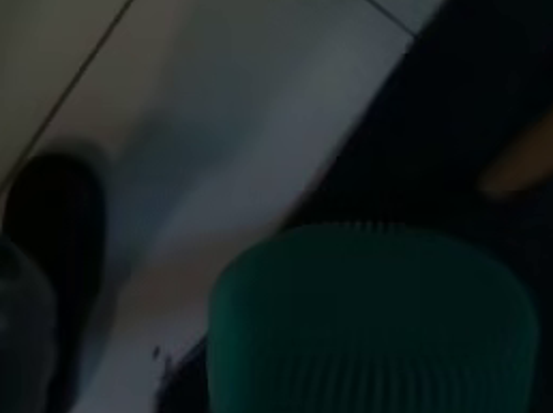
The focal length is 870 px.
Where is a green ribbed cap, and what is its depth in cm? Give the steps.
Location: (369, 352)
Endpoints: (209, 372), (530, 386)
Size in pixels = sqrt((530 - 209)^2 + (386 - 372)^2) = 321 px
Actual size: about 3.0 cm
Distance = focal length * actual size / size in pixels = 870 * 3.0 / 321 = 8.1 cm
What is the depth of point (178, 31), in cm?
57.7
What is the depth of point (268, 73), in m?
0.59
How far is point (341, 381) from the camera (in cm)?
7.6
